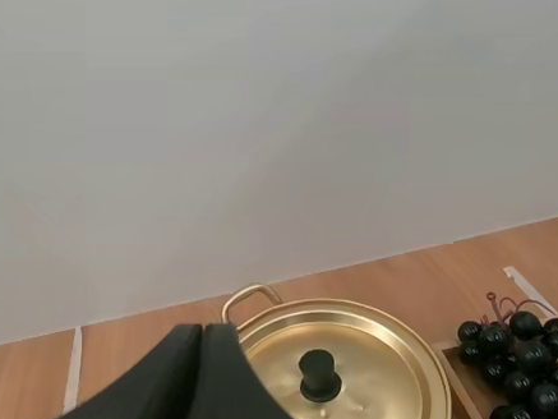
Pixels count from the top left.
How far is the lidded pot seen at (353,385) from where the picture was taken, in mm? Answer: 339 mm
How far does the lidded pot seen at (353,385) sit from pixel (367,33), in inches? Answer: 11.2 in
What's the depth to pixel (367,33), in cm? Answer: 42.7 cm
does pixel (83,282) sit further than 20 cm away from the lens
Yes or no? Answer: yes
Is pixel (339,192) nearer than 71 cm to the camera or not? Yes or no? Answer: yes
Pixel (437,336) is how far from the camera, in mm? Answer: 464 mm
